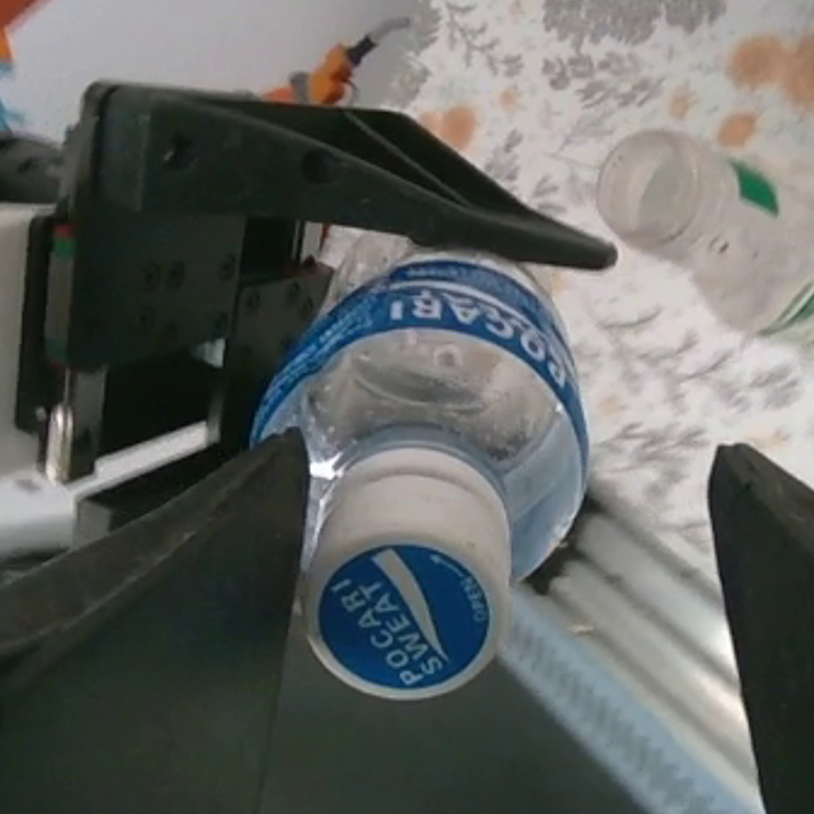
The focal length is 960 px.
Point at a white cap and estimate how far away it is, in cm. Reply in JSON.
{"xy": [405, 592], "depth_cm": 13.2}
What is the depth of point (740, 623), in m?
0.13
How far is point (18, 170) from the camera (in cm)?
23.9
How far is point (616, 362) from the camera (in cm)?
55.8
